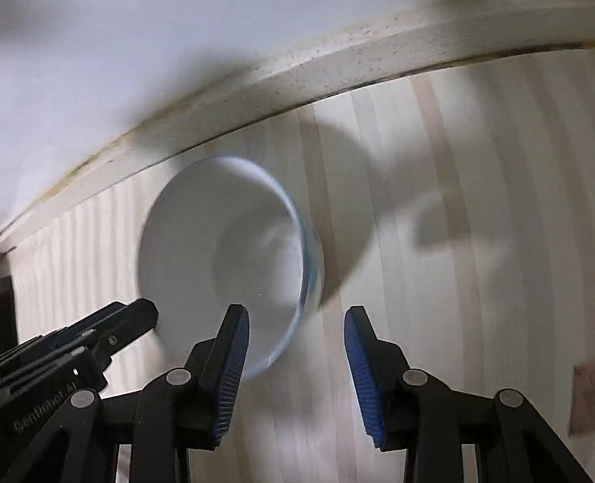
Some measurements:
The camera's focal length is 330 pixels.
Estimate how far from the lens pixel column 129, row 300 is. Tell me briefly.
About 28.5 cm from the camera.
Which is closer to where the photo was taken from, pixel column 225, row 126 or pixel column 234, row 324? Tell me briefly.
Pixel column 234, row 324 is in front.
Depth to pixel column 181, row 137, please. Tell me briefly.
It's 24.9 cm away.
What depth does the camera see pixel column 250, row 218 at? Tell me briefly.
Close to 22.2 cm.
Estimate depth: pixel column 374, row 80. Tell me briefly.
Pixel column 374, row 80 sits about 20.2 cm away.
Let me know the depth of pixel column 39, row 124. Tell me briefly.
I'd estimate 19.7 cm.
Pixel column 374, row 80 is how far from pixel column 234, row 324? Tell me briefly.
Straight line: 18.5 cm.
